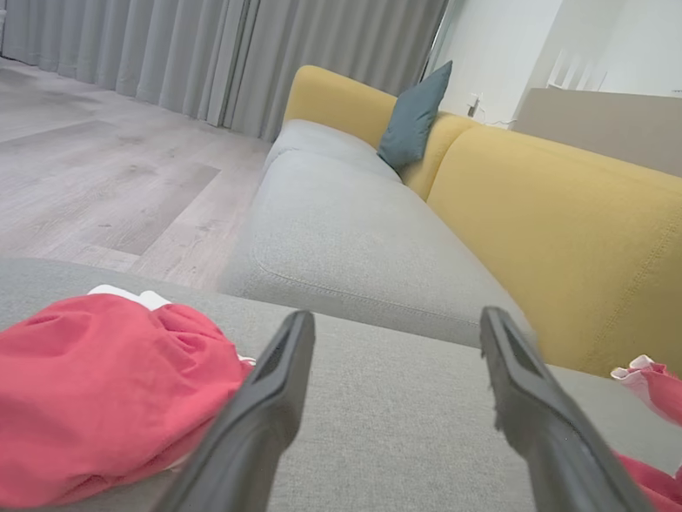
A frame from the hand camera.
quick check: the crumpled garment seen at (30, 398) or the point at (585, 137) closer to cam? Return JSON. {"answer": "crumpled garment seen at (30, 398)"}
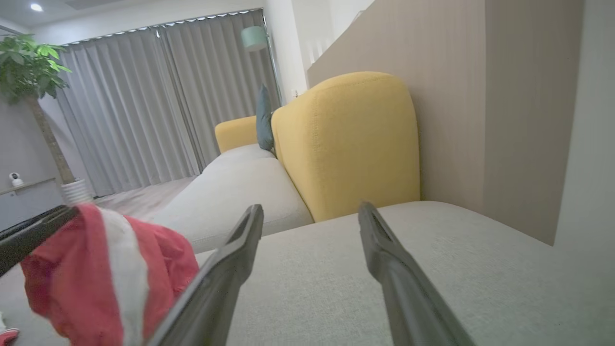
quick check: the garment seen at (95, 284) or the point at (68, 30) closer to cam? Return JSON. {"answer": "garment seen at (95, 284)"}
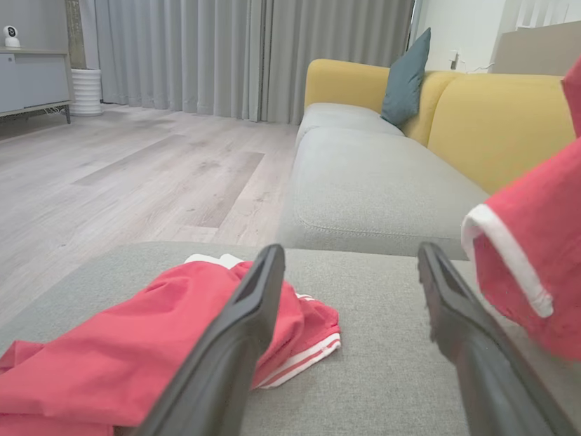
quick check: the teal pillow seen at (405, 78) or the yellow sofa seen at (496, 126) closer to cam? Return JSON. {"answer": "yellow sofa"}
